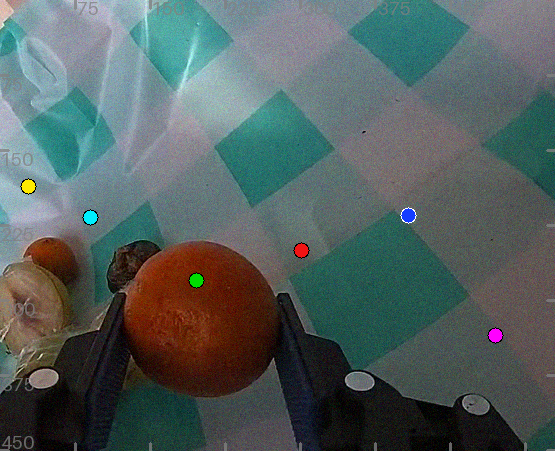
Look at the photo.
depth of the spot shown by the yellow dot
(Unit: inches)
10.3 inches
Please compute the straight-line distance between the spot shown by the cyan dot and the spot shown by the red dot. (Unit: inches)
6.6 inches
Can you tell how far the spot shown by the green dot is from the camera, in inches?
3.9 inches
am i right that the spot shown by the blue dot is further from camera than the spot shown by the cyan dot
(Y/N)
N
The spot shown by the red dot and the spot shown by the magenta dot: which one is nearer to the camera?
The spot shown by the magenta dot
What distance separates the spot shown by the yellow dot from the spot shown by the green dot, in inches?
9.4 inches
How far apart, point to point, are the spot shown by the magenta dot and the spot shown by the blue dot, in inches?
2.7 inches
